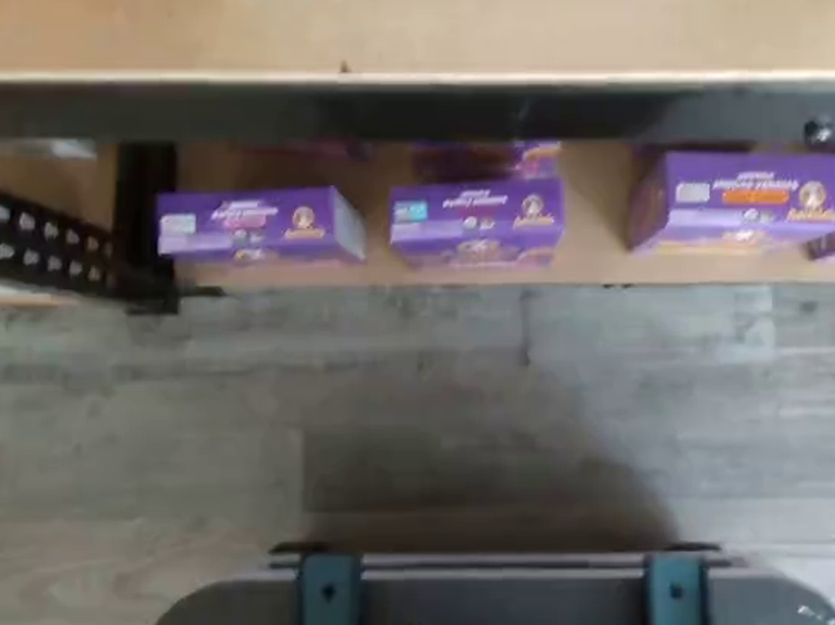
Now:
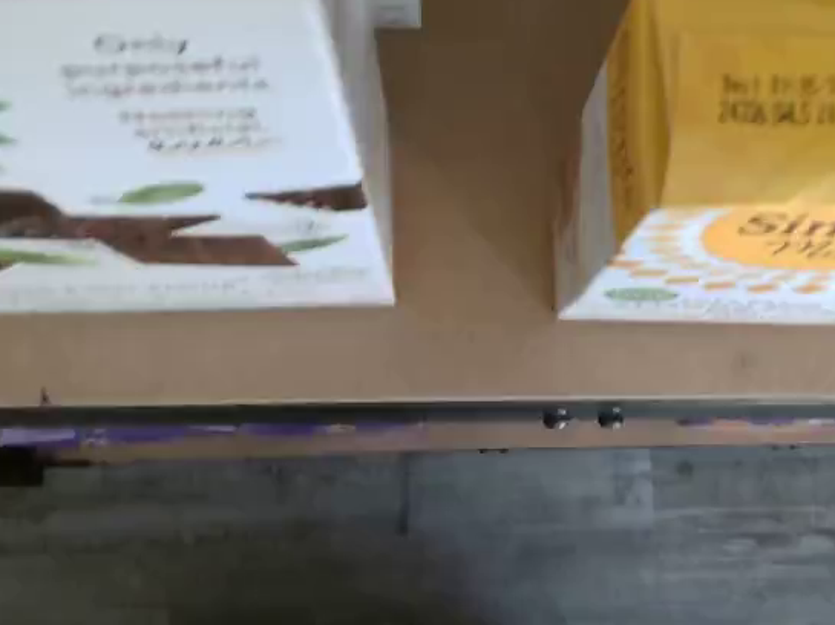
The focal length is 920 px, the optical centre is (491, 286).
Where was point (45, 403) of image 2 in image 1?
[344, 75]
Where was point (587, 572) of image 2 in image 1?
[706, 405]
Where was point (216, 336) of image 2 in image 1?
[509, 11]
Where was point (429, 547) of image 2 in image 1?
[550, 379]
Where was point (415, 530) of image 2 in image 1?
[536, 363]
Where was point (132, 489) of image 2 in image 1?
[264, 318]
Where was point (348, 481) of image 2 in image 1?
[470, 315]
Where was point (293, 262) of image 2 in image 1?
out of view
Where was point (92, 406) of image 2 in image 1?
[386, 84]
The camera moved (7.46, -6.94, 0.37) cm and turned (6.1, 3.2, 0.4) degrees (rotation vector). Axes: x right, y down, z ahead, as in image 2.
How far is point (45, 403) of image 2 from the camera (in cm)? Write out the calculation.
Same point in image 1: (344, 75)
Lens distortion: small
Corrected for the turn = (344, 75) rotated by (-6.1, -3.2, -0.4) degrees = (293, 176)
Parallax in x = 293 - 45 = 248 px
Pixels from centre = 293 - 491 = -198 px
Depth = (focal length * move right - pixels from centre * move ahead) / parallax = (920 * 7.46 - (-198) * 0.37) / 248 = (6863.2 - (-73.26)) / 248 = 6936.46 / 248 = 28.0 cm
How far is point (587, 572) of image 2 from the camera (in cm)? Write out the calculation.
Same point in image 1: (706, 405)
Lens distortion: small
Corrected for the turn = (706, 405) rotated by (-6.1, -3.2, -0.4) degrees = (657, 503)
Parallax in x = 657 - 587 = 70 px
Pixels from centre = 657 - 491 = 166 px
Depth = (focal length * move right - pixels from centre * move ahead) / parallax = (920 * 7.46 - 166 * 0.37) / 70 = (6863.2 - 61.42) / 70 = 6801.78 / 70 = 97.2 cm
